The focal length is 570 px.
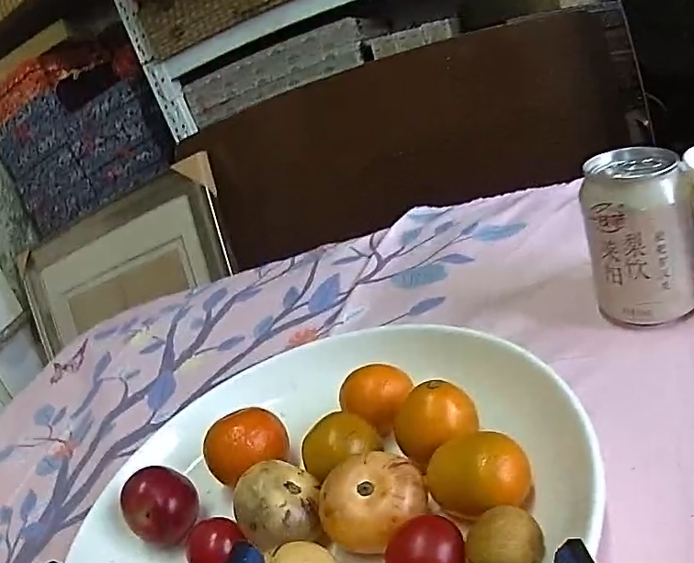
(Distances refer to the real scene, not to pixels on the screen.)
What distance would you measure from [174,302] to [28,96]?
112.6cm

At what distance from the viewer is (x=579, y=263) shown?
0.372 metres

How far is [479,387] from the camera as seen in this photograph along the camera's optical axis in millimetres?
262

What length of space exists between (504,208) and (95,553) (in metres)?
0.414

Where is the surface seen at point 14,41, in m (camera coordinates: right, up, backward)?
(-0.963, 0.747, -1.336)

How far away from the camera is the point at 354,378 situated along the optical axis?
0.901 ft

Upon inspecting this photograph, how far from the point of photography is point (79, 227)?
132.5cm

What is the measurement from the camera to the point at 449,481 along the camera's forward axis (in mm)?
202

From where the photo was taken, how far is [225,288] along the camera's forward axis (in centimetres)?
57.1

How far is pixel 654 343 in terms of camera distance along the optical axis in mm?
272

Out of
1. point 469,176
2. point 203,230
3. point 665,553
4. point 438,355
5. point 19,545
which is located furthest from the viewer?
point 203,230

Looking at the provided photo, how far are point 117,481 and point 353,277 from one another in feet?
0.839

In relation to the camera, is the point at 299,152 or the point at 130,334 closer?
the point at 130,334

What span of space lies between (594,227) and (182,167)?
40.87 inches

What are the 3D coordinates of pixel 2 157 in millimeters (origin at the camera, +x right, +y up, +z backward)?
(-995, 412, -1404)

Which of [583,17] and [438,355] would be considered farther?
[583,17]

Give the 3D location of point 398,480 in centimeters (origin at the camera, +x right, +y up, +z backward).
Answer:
(1.9, -7.6, -20.7)

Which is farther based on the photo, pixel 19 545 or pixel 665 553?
pixel 19 545

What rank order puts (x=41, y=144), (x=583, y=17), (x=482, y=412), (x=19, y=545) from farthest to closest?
(x=41, y=144) > (x=583, y=17) > (x=19, y=545) > (x=482, y=412)

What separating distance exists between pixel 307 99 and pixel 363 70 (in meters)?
0.126

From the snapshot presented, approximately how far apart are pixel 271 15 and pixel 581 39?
58.4 centimetres

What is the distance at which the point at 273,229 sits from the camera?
119.1cm

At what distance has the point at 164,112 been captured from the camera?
119.4 cm
